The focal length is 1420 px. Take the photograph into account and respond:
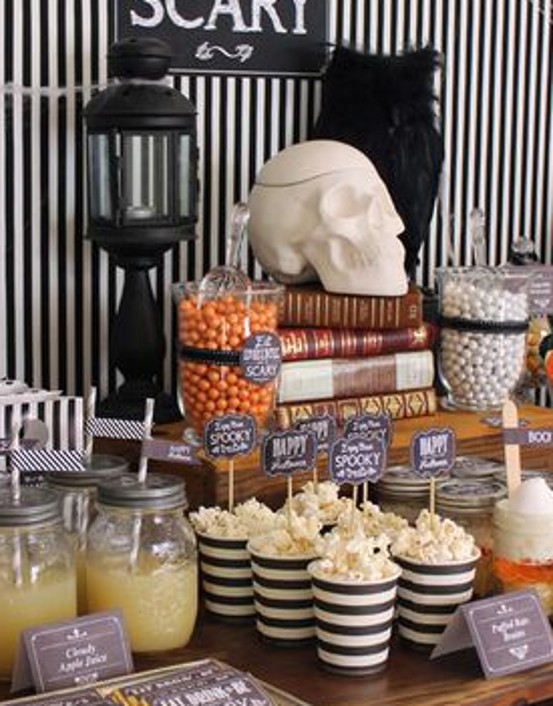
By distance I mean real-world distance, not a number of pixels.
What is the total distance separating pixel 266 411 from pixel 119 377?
396mm

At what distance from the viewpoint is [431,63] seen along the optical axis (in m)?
2.31

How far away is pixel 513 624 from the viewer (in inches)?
61.6

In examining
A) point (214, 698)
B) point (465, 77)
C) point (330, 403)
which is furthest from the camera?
point (465, 77)

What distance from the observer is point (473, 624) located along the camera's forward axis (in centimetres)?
153

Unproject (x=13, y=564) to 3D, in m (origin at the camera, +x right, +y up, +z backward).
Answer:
(-0.27, -0.22, -1.49)

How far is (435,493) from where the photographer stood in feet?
5.83

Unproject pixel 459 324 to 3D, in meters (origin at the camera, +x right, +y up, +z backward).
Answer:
(0.27, 0.04, -2.14)

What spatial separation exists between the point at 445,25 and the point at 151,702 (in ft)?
5.15

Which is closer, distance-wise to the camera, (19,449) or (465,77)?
(19,449)

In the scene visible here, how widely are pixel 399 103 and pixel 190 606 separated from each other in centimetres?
103

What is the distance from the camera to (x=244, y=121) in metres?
2.33

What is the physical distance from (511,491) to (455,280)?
539 millimetres

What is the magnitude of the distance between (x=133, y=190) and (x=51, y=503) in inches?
24.9

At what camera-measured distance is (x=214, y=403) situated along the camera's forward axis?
1.89 metres

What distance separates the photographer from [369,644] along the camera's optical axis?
1538 millimetres

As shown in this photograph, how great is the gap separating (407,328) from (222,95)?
515mm

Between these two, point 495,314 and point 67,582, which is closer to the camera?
point 67,582

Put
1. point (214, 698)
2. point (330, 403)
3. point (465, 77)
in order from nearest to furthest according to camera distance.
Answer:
point (214, 698) → point (330, 403) → point (465, 77)

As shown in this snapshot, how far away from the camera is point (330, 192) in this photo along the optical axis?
2.02 m

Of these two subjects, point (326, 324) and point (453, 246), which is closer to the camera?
point (326, 324)

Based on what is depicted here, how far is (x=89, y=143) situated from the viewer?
2.02m

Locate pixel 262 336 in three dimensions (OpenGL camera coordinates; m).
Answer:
(-0.02, 0.02, -1.83)
